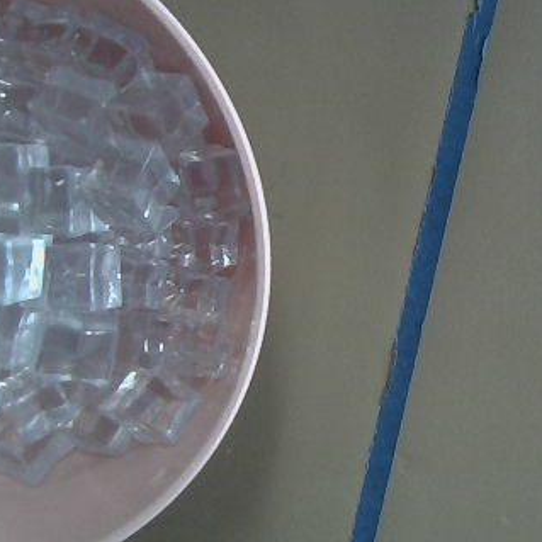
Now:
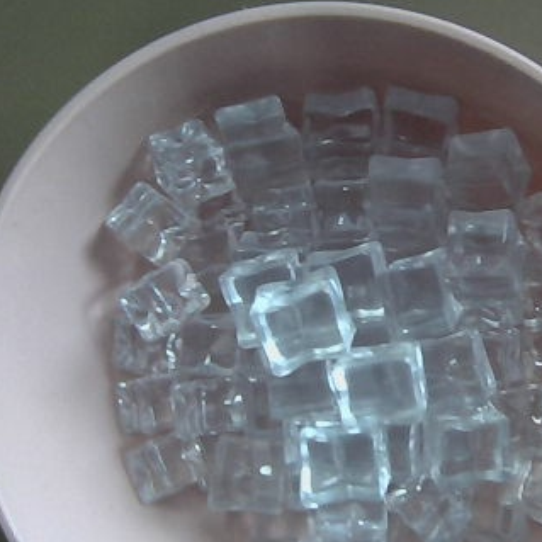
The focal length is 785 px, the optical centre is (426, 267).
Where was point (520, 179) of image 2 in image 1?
[191, 124]
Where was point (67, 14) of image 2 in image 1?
out of view
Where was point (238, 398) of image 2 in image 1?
out of view
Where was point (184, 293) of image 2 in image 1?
out of view
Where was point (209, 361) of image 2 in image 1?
out of view
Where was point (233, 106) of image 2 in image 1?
out of view
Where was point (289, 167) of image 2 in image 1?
out of view
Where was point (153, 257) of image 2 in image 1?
out of view
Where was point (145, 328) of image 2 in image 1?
out of view
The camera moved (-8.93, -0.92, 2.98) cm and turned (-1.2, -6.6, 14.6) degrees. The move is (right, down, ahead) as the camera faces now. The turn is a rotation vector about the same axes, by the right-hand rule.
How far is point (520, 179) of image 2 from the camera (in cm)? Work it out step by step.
Same point in image 1: (191, 124)
Lens distortion: small
With the camera's turn undone = (191, 124) rotated by (1.2, 6.6, -14.6) degrees = (256, 163)
Parallax in x = 256 - 520 = -264 px
Pixels from centre = 256 - 426 = -170 px
Depth = (focal length * move right - pixels from centre * move ahead) / parallax = (785 * (-8.93) - (-170) * 2.98) / (-264) = (-7010.05 - (-506.6)) / (-264) = -6503.45 / (-264) = 24.6 cm
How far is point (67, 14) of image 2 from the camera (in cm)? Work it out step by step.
Same point in image 1: out of view, so can't triangulate
Estimated depth: about 29.6 cm
